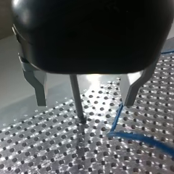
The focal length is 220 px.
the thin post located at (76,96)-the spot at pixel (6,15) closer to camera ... thin post located at (76,96)
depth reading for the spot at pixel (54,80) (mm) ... 1581
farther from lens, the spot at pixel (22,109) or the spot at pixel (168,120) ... spot at pixel (22,109)
